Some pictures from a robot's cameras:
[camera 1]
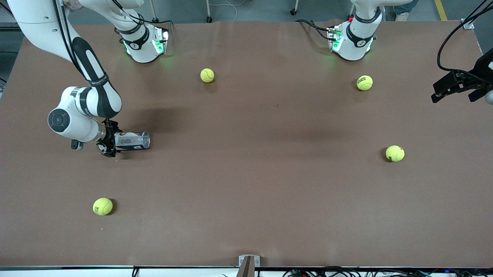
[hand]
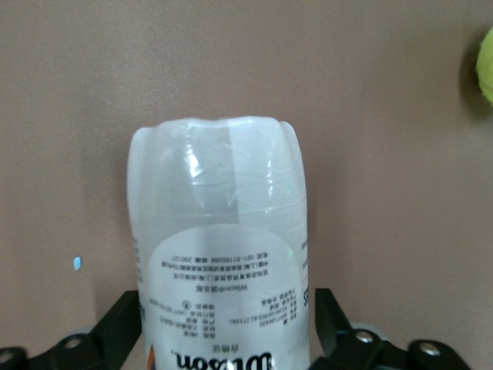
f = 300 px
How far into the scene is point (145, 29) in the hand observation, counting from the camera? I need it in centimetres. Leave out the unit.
15.3
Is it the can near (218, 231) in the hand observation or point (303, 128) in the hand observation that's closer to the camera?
can near (218, 231) in the hand observation
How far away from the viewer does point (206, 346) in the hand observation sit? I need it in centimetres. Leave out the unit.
10.4
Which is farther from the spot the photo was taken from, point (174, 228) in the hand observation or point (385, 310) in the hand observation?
point (385, 310) in the hand observation
